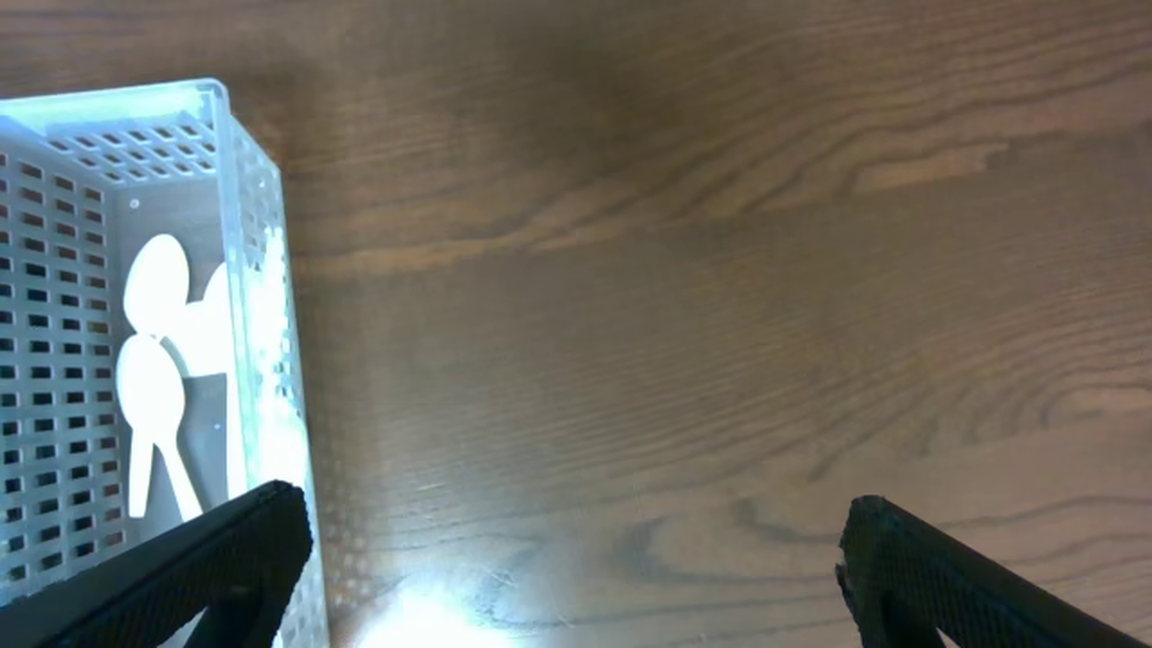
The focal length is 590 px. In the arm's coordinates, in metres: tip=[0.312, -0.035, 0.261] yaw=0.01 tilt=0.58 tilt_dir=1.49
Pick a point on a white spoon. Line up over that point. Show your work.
White spoon: pixel (150, 387)
Where the gripper would land: (545, 443)
Gap right in the picture ≈ -0.235 m
Gap up in the picture ≈ 0.031 m
Picture right, in the arm's axes = (cos(yaw), sin(yaw)) = (cos(0.01), sin(0.01)) = (1.000, 0.010)
Picture up, in the arm's axes = (-sin(yaw), cos(yaw)) = (-0.010, 1.000)
Move = gap right × picture right + gap up × picture up = -0.235 × (1.000, 0.010) + 0.031 × (-0.010, 1.000) = (-0.235, 0.029) m
Target = tip + move = (0.312, -0.035) + (-0.235, 0.029) = (0.077, -0.006) m
Distance to move = √((-0.235)² + 0.029²) = 0.237 m
Lined up already (within 0.02 m)? 0.237 ≥ 0.02, so no
